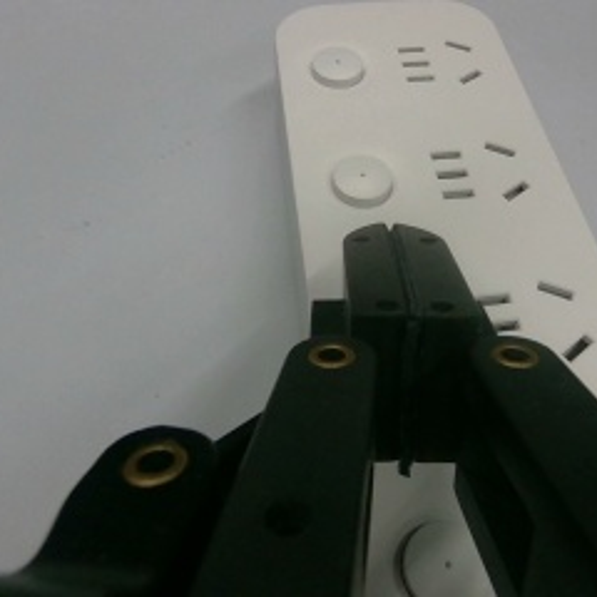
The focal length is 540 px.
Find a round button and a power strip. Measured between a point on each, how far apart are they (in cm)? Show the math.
Round button: at (337, 68), depth ≈ 15.2 cm
Power strip: at (421, 152), depth ≈ 14.0 cm
Gap across the image ≈ 3.5 cm
Depth gap = 15.2 - 14.0 = 1.2 cm
Straight-line distance = √(gap across the image² + depth gap²) = √(3.5² + 1.2²) = 3.7 cm
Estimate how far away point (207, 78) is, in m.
0.197
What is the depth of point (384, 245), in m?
0.102
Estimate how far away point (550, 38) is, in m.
0.219
